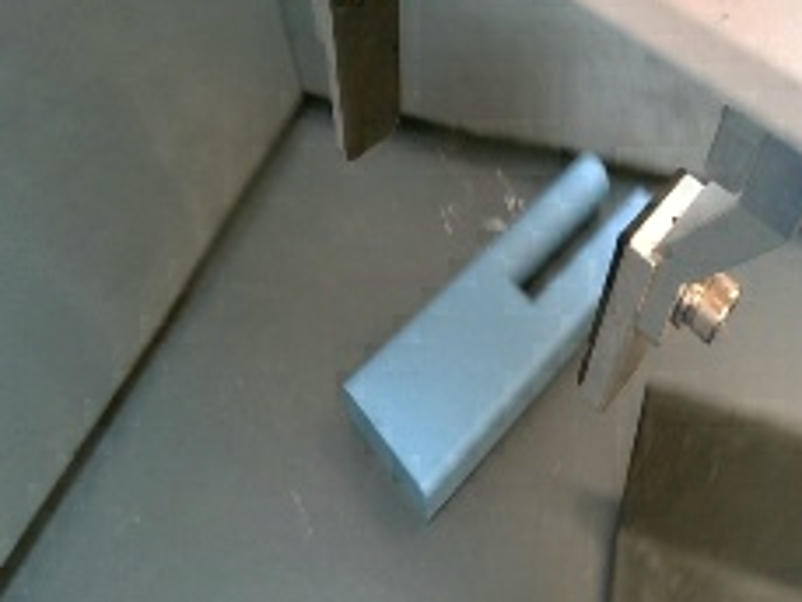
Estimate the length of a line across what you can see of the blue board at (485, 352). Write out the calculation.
Actual span ≈ 16.4 cm
Endpoints: (383, 455), (645, 193)
Span in pixels = √((645 - 383)² + (455 - 193)²) = 371 px
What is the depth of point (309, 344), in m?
0.247
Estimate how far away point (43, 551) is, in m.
0.206
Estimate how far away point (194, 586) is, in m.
0.198
